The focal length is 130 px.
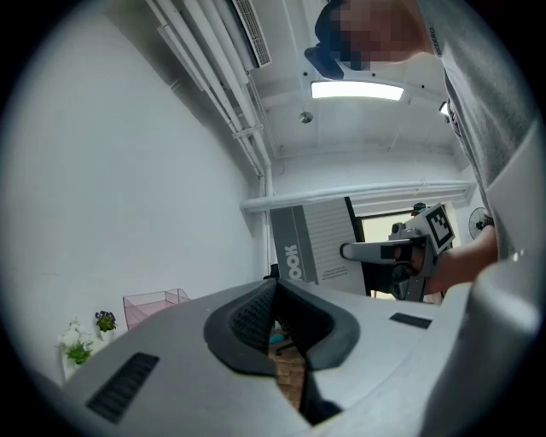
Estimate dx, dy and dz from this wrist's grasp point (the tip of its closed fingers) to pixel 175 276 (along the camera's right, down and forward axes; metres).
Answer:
(-0.737, 0.397, 0.657)

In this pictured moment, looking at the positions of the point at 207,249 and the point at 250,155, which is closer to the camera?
the point at 207,249

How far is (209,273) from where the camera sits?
44.46 inches

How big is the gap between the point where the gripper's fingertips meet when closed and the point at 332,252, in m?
0.12

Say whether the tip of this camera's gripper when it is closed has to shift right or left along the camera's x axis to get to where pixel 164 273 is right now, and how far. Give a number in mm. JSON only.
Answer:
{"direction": "left", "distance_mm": 761}

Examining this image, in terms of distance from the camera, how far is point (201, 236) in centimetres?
109.8

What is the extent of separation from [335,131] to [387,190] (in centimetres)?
124.1

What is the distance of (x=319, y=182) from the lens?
198.0cm

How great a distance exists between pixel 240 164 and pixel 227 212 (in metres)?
0.84

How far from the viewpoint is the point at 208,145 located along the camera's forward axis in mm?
1198

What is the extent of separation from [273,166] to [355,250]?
2249mm

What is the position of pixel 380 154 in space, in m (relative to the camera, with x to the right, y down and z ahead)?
(2.005, -1.136, 1.867)

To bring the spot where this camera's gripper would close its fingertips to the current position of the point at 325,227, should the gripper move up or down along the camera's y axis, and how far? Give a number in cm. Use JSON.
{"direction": "up", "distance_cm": 3.4}

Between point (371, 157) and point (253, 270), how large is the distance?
2.92 metres

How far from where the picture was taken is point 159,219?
70.6 cm

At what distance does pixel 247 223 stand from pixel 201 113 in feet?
5.31

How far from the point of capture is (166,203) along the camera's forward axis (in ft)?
2.51

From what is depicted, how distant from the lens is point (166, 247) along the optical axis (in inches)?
29.11

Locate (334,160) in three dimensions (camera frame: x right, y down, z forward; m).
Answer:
(1.066, -0.970, 2.025)

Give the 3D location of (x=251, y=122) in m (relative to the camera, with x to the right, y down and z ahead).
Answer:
(-0.246, -1.022, 1.224)

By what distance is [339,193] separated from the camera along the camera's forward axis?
1686mm

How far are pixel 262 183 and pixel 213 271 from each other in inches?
57.69

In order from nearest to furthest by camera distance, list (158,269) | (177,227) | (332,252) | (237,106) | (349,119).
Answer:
(332,252), (158,269), (177,227), (237,106), (349,119)

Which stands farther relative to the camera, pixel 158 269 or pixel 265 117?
pixel 265 117

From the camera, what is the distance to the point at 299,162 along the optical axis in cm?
214.7

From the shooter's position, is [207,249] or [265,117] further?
[265,117]

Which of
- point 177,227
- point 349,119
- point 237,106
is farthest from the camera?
point 349,119
